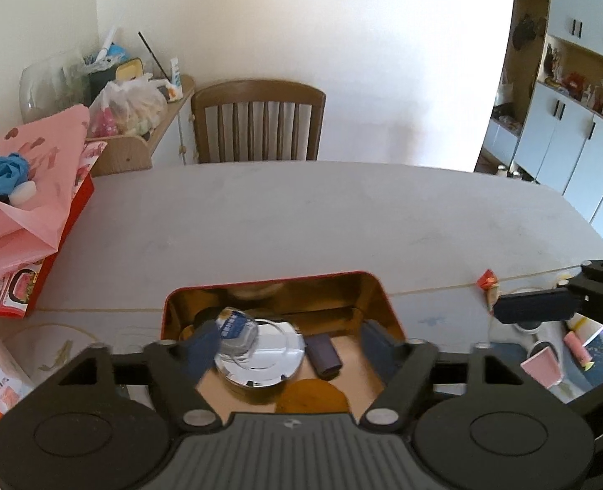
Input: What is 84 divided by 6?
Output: 84 divided by 6 is 14.
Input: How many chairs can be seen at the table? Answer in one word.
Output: One
Input: Give me the depth of the small purple box at pixel (324, 351). No need to be exact.
Output: Estimated at 253 mm.
Input: How far away from the viewer does the spot at pixel (236, 334) sit? No need to be exact.
Output: Its depth is about 231 mm.
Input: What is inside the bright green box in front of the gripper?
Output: The box in front of the gripper isn't green but red-rimmed with a shiny gold inside, and it holds a silver round object, a small jar-like item, a dark purple block and an orange-brown rounded thing.
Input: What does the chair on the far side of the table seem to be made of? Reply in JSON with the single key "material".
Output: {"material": "wood"}
Input: Which has the larger distance to the camera, the spot at pixel (487, 280) or the spot at pixel (256, 367)?
Output: The spot at pixel (487, 280) is deeper.
Input: Compute the depth of the shiny round lid at pixel (272, 359) in camera coordinates. No need to be exact.
Output: Close to 236 mm.
